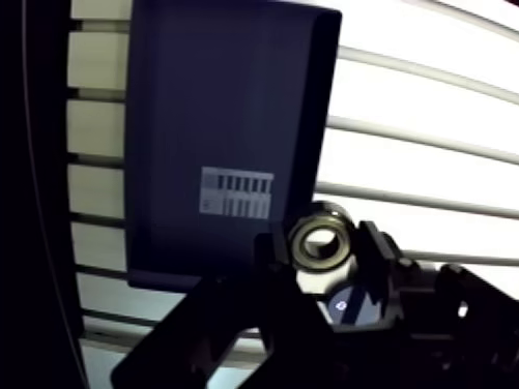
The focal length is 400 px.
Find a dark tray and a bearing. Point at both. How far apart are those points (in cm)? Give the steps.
Dark tray: pixel (219, 113), depth ≈ 26.1 cm
Bearing: pixel (321, 238), depth ≈ 18.3 cm
Gap across the image ≈ 9.3 cm
Depth gap = 26.1 − 18.3 = 7.8 cm
Distance = √(gap across the image² + depth gap²) = √(9.3² + 7.8²) = 12.1 cm
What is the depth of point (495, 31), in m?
0.250
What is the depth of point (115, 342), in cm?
34.4
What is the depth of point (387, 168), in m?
0.285
